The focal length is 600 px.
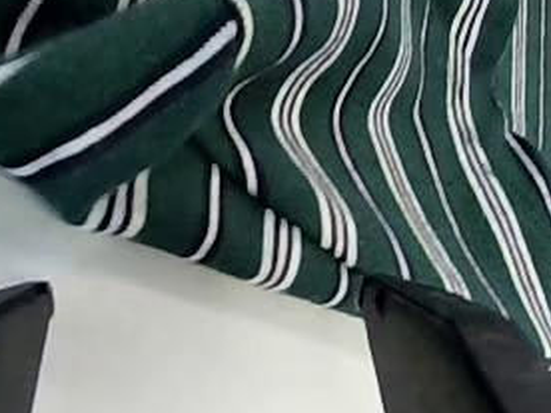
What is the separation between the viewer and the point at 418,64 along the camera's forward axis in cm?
17.9

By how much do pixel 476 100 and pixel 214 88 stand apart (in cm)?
11.9

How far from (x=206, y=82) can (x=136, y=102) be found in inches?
0.52

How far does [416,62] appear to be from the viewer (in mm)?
178

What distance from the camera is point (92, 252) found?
0.367 feet

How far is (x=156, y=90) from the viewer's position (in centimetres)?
10.3

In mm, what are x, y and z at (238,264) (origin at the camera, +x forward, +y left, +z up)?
(128, 8, -12)

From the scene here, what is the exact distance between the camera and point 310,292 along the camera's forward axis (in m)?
0.140

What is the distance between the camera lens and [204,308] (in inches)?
5.12

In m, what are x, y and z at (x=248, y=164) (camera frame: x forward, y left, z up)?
(0.127, 0.006, 0.009)

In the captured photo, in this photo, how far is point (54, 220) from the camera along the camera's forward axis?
10.7 centimetres

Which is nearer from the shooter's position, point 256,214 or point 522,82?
point 256,214

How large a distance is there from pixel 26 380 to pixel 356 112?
0.346 ft

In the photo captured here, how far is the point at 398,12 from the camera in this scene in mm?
171

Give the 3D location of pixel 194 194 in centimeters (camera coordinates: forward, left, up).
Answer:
(11.7, 1.6, 0.2)

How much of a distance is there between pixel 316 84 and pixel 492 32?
0.095m

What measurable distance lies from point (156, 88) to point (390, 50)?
0.285 ft

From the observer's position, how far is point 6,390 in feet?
0.265

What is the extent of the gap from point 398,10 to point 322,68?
1.48 inches

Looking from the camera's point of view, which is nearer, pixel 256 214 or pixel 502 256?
pixel 256 214
